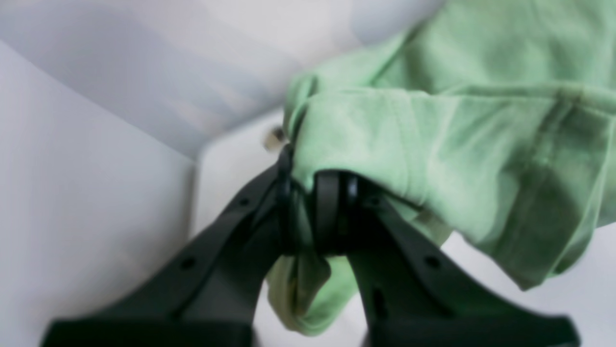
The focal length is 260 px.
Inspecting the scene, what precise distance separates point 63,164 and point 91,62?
197mm

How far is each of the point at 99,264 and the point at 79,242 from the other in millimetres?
53

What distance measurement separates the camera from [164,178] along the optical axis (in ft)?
2.082

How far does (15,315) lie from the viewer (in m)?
0.373

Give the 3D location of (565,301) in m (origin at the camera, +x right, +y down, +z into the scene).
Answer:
(0.251, 0.125, 0.254)

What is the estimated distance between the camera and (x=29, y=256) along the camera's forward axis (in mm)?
405

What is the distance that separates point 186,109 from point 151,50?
142 millimetres

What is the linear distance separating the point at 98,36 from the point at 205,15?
194 mm

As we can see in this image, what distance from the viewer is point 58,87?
50.2 cm

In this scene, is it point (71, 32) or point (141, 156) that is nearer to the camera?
point (71, 32)

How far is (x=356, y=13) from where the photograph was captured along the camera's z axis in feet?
1.523

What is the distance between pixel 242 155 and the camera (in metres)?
0.568

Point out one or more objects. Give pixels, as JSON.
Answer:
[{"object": "T-shirt", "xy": [433, 145]}]

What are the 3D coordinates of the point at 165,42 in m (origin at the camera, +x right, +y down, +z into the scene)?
(-0.269, -0.244, 0.472)

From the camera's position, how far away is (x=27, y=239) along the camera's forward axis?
0.408m

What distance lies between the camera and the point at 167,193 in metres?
0.628
